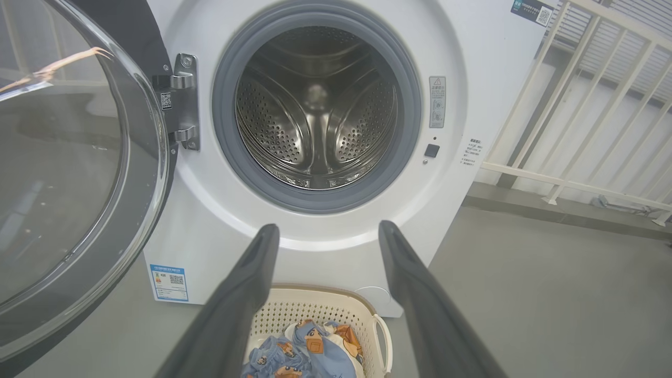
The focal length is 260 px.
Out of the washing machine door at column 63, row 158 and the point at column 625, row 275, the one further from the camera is the point at column 625, row 275.
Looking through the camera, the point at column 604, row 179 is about 151.3 cm away.
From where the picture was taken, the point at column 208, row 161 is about 43.2 cm away.
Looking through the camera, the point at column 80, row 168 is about 25.1 cm away.
